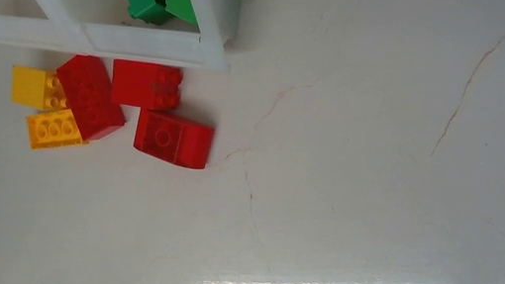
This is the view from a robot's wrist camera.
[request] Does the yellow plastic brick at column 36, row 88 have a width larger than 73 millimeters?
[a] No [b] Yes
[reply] [a] No
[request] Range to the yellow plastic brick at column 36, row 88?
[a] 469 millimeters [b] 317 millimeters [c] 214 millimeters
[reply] [b] 317 millimeters
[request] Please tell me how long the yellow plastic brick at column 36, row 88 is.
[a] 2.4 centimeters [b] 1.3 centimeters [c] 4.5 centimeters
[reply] [c] 4.5 centimeters
